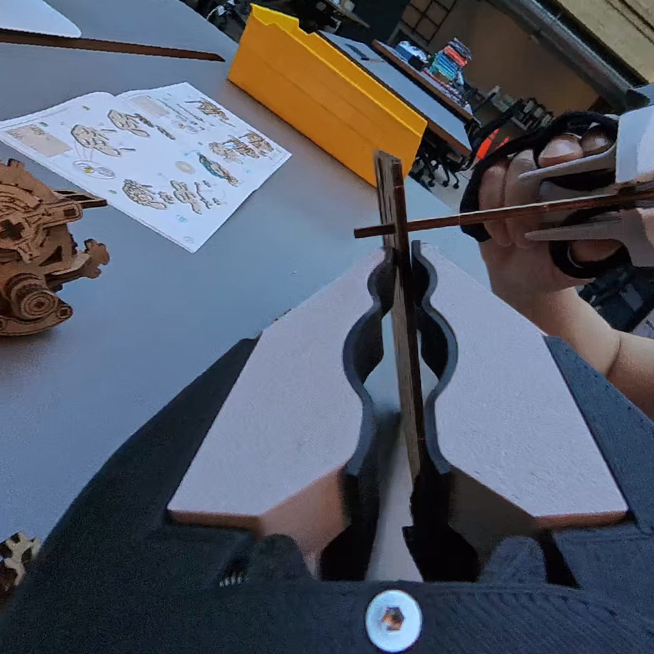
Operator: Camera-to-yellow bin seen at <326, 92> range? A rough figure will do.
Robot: Somewhere near 641 mm.
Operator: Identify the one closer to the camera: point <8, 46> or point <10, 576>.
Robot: Point <10, 576> is the nearer one.
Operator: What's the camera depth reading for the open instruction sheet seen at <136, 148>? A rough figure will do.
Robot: 395 mm, roughly.
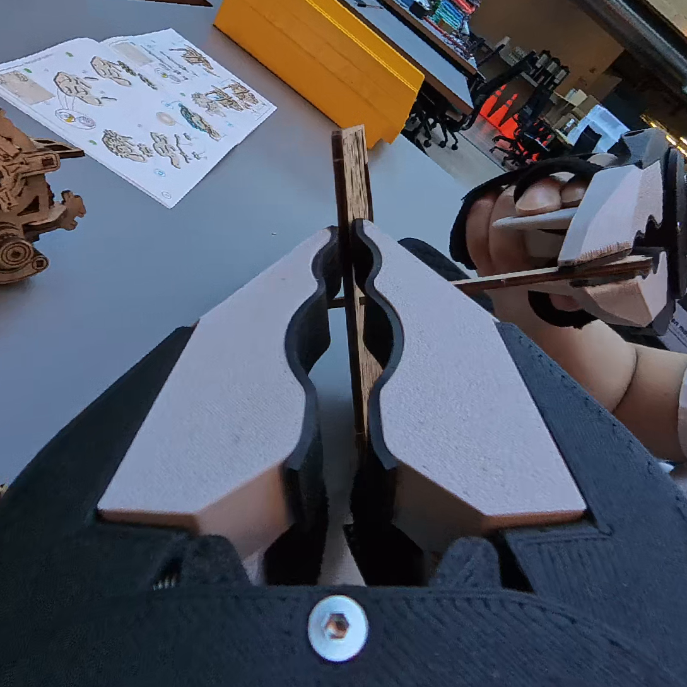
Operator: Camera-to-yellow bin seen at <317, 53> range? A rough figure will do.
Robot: Somewhere near 613 mm.
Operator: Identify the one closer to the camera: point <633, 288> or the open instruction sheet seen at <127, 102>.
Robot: Point <633, 288> is the nearer one.
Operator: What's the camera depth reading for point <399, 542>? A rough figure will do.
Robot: 259 mm, roughly.
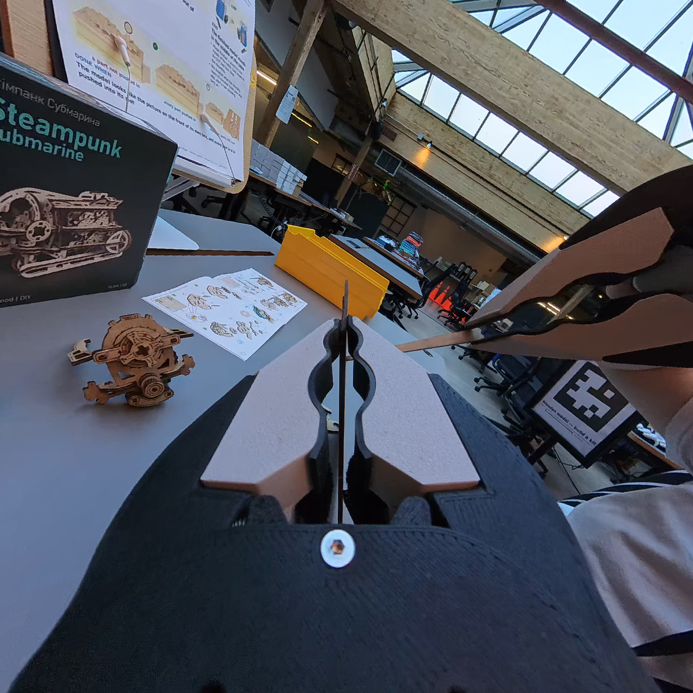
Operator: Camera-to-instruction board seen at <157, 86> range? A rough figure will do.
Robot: Somewhere near 350 mm.
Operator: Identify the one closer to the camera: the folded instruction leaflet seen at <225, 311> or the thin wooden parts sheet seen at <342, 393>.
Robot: The thin wooden parts sheet is the nearer one.
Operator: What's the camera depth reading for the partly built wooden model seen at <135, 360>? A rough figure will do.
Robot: 216 mm, roughly.
